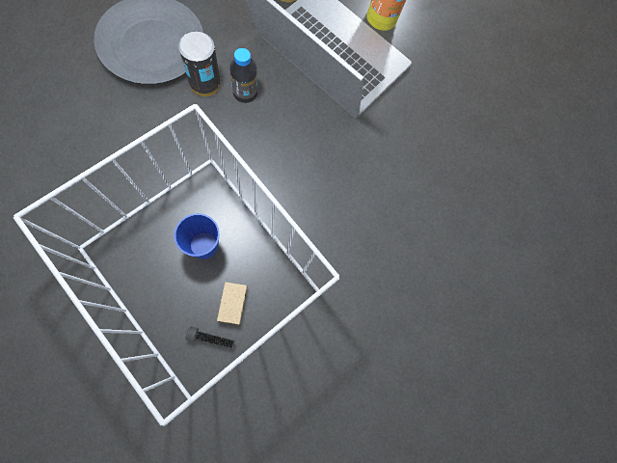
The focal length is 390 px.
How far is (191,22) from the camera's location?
87.1 cm

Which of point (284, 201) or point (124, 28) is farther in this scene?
point (124, 28)

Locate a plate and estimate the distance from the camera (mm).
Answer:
[145,39], 863 mm

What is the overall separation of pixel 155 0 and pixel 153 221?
507mm

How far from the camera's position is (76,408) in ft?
2.194

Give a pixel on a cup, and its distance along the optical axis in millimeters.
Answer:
(198, 235), 764 millimeters

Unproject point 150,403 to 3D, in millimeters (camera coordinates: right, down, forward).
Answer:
(-201, 219, 500)

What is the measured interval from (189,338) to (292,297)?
0.200 metres

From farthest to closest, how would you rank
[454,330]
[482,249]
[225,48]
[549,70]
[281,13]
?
[549,70]
[225,48]
[482,249]
[454,330]
[281,13]

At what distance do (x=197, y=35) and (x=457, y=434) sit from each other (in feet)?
2.928

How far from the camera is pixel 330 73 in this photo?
0.766 m

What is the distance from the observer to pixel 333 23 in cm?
92.0

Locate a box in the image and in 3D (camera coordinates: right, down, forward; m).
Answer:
[231,303], at (-0.141, 0.132, 0.722)

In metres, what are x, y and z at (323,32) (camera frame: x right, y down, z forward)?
(0.035, -0.462, 0.910)

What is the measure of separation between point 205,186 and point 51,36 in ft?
1.573

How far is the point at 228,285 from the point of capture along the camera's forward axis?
2.394 ft

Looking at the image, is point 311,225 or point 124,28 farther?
point 124,28

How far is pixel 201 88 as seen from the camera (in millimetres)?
814

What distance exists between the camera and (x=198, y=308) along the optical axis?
28.86 inches

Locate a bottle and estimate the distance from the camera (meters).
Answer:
(244, 76), 0.772 meters

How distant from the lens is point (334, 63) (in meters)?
0.707
